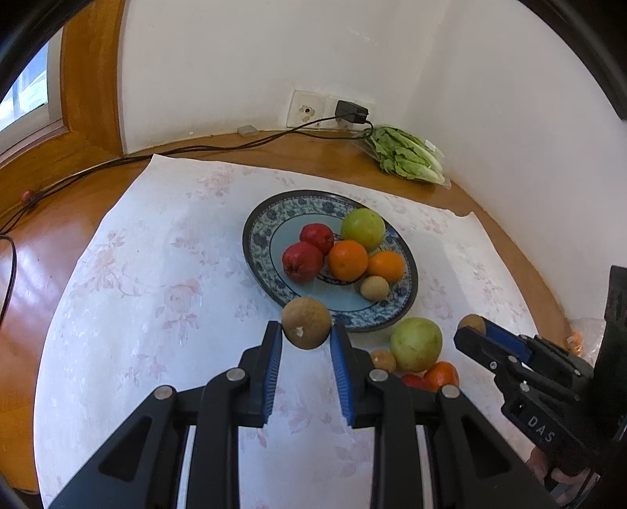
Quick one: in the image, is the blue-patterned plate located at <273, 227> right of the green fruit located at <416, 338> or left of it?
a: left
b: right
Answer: a
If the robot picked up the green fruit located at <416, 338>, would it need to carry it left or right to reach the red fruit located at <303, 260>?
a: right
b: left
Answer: b
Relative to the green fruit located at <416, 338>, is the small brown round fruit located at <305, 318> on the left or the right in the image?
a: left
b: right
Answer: a
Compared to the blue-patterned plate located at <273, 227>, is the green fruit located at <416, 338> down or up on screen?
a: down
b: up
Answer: a
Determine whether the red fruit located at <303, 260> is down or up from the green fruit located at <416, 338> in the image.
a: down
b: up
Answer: b
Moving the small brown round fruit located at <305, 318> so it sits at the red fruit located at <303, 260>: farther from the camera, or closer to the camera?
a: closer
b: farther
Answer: b
